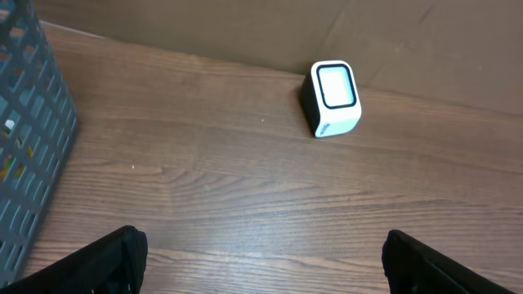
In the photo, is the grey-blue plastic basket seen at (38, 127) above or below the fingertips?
Above
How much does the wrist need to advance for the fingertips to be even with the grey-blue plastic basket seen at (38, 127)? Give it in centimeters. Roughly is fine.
20 cm
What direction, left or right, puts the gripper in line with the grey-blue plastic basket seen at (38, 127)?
Left
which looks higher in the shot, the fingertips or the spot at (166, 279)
The fingertips
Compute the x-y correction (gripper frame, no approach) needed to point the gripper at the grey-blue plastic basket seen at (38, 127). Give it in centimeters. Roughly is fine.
25 cm left / 4 cm down
